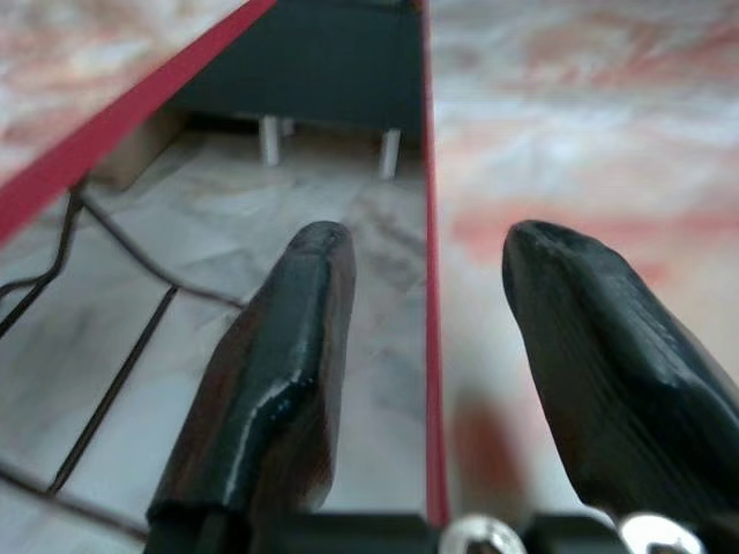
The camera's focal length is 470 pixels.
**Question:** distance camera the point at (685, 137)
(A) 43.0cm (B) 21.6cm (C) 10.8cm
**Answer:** (B) 21.6cm

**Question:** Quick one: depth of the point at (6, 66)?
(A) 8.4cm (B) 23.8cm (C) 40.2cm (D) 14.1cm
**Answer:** (B) 23.8cm

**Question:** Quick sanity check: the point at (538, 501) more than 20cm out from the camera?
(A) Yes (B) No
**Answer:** (B) No

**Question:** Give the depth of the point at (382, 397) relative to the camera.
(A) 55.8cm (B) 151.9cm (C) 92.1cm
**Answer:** (C) 92.1cm

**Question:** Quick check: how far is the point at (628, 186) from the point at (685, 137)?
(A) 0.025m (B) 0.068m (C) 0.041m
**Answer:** (B) 0.068m

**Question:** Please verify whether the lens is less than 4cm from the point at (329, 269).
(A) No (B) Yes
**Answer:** (A) No

